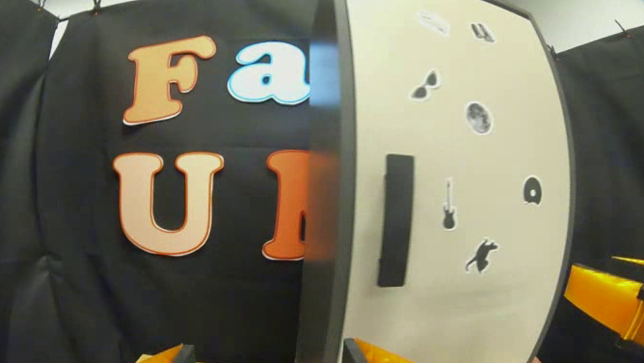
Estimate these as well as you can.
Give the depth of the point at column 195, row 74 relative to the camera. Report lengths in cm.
82.5 centimeters.
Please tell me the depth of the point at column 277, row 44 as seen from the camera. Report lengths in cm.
87.9 centimeters.
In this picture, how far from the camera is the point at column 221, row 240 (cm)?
77.4 centimeters.
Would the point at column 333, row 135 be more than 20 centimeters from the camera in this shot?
Yes.
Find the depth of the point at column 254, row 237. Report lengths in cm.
78.7 centimeters.
